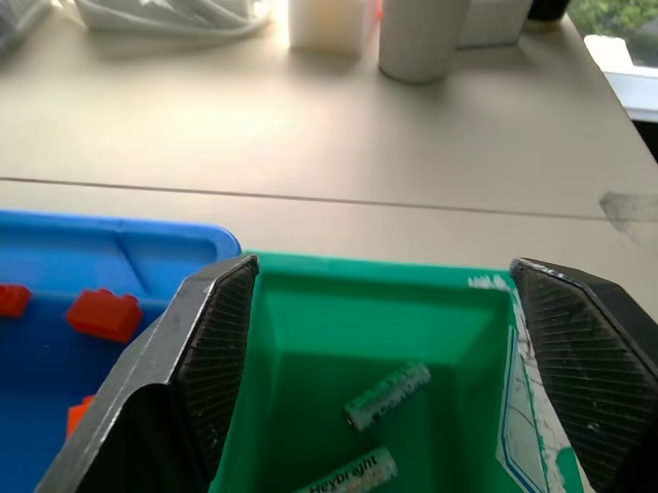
In the real scene, point (618,422) and point (426,203) are separated by 255 mm, point to point.
Point (319,405) has a depth from the camera of 217 mm.
Behind point (618,422), at a greater camera distance, sits point (426,203), by 245 mm.
Point (254,267) and point (319,405) are 151 mm apart.
